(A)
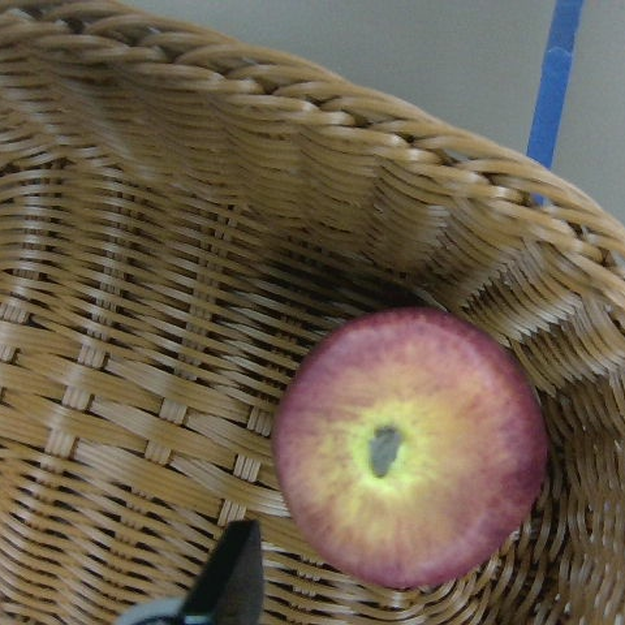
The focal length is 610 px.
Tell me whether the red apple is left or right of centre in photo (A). right
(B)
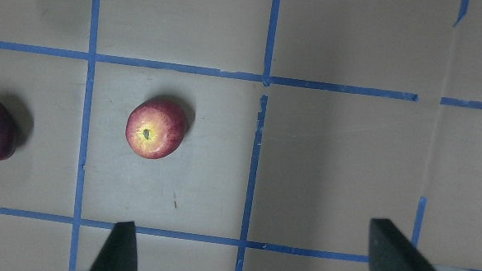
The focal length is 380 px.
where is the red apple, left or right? left
